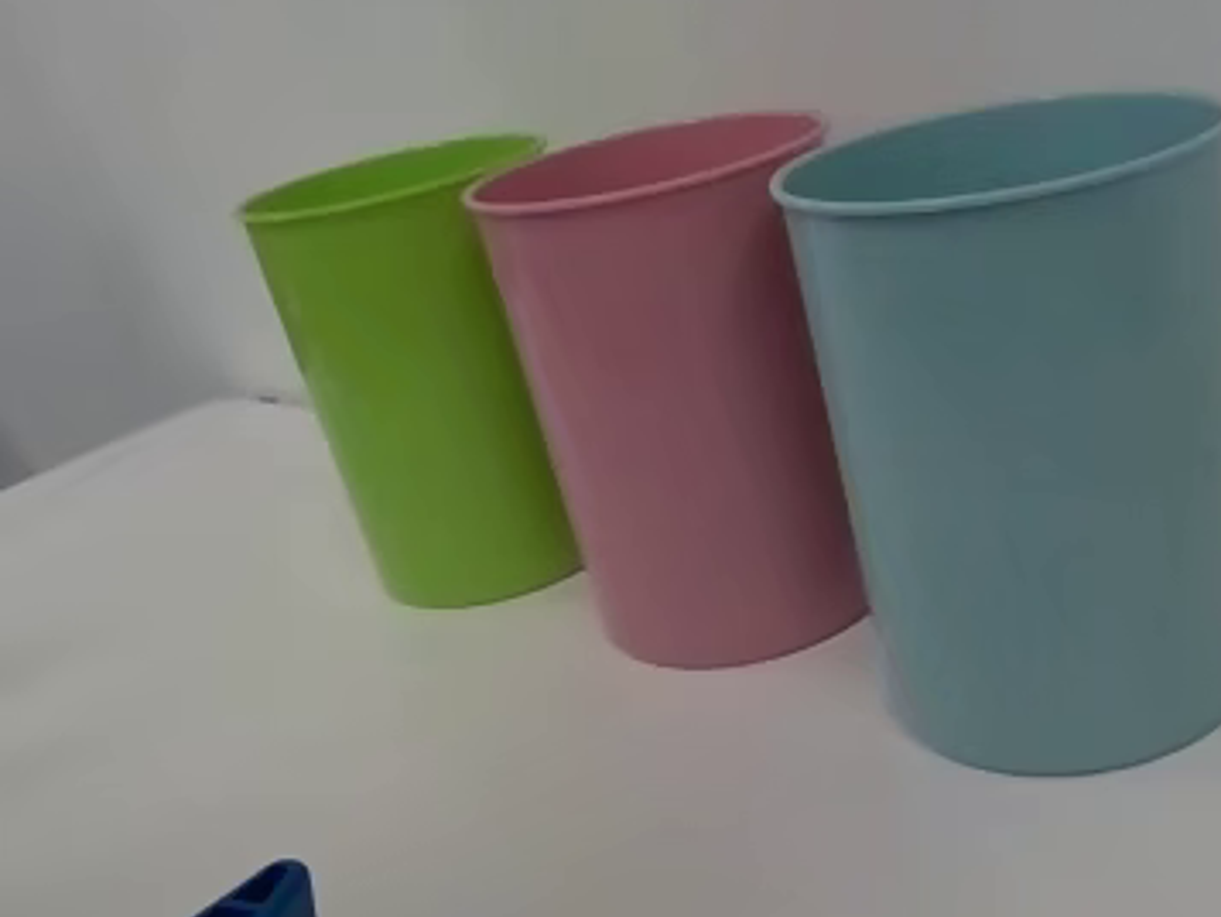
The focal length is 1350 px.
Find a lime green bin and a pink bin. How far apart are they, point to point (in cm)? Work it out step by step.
Lime green bin: pixel (415, 364), depth ≈ 67.2 cm
Pink bin: pixel (682, 391), depth ≈ 56.5 cm
Gap across the image ≈ 14.5 cm
Depth gap = 67.2 - 56.5 = 10.7 cm
Total distance = sqrt(gap across the image^2 + depth gap^2) = sqrt(14.5^2 + 10.7^2) = 18.0 cm
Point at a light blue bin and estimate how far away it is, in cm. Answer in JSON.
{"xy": [1038, 419], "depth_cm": 44.6}
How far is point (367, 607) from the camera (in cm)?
75.4
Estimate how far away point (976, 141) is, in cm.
55.0
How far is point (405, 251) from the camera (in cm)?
64.7
